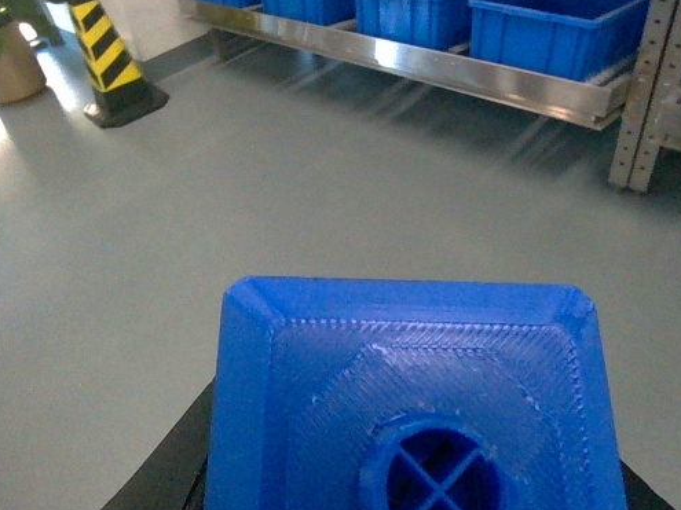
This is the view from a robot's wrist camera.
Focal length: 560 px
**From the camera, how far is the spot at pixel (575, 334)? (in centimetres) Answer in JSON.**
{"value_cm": 6.7}

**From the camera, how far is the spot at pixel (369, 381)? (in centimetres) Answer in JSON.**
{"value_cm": 6.5}

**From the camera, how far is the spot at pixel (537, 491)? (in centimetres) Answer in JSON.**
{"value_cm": 6.3}

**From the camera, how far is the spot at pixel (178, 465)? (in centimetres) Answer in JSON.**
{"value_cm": 6.9}

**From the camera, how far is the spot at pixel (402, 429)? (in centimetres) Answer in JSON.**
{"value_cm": 6.4}

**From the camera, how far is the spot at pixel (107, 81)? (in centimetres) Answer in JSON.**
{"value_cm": 242.6}

